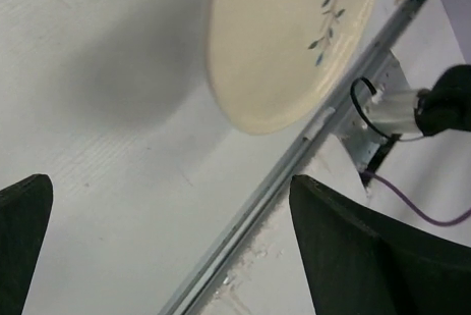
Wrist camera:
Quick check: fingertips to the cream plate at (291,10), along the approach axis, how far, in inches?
Around 6 in.
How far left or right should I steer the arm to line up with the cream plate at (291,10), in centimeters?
8 cm right.
